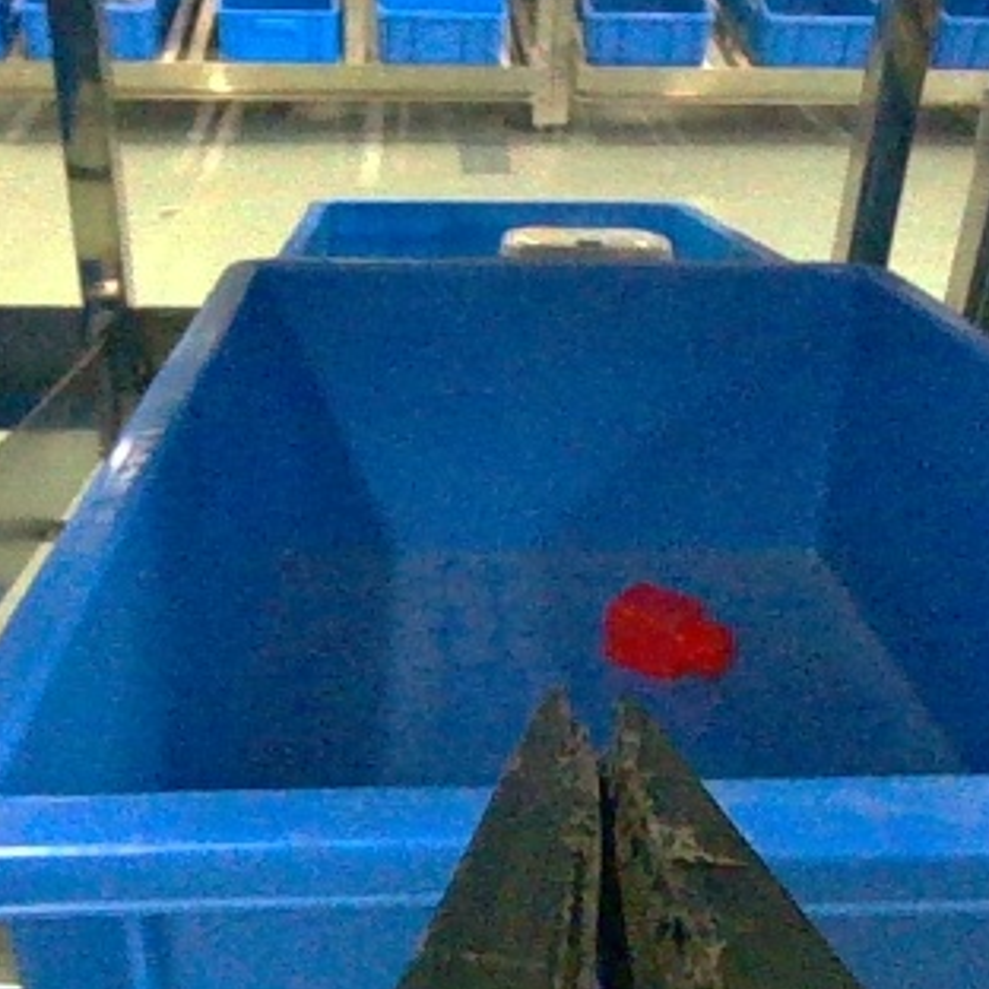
Looking at the picture, what's the actual width of the red block in centimetres? Just the number.
6.4
what is distance of the red block to the camera
Answer in centimetres. Just the number.
60.8
